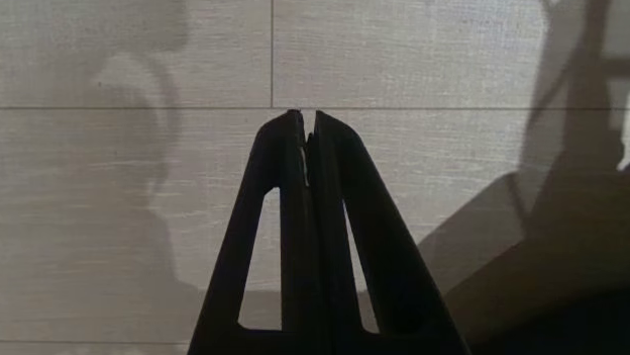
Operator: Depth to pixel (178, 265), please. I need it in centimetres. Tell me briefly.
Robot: Along the camera's viewing axis, pixel (178, 265) is 48.7 centimetres out.
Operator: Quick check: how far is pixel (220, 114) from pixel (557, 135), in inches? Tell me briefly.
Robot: The direct distance between pixel (220, 114) and pixel (557, 135) works out to 9.1 inches.
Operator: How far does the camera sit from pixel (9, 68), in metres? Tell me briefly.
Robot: From the lens, pixel (9, 68) is about 0.417 metres away.
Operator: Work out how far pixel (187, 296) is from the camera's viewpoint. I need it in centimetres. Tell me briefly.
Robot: The camera sees pixel (187, 296) at a depth of 49.9 centimetres.
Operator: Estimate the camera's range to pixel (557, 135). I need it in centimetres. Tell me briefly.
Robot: The depth of pixel (557, 135) is 46.7 centimetres.
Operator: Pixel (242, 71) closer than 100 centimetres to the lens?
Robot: yes
